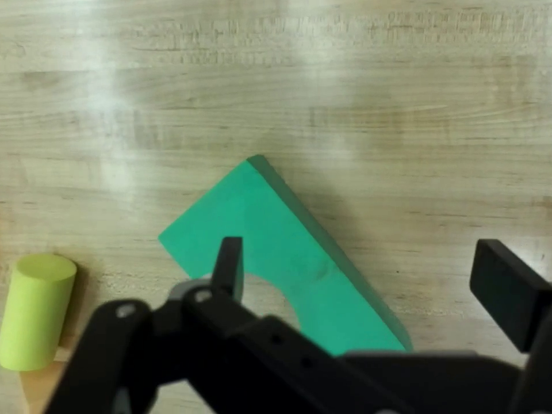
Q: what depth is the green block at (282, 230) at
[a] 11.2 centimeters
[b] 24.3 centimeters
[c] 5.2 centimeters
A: [b] 24.3 centimeters
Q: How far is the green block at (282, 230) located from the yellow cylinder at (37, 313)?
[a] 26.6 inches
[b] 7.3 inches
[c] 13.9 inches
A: [b] 7.3 inches
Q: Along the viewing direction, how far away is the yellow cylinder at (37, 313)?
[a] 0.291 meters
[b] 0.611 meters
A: [a] 0.291 meters
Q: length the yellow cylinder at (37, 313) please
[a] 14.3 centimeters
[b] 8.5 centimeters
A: [b] 8.5 centimeters
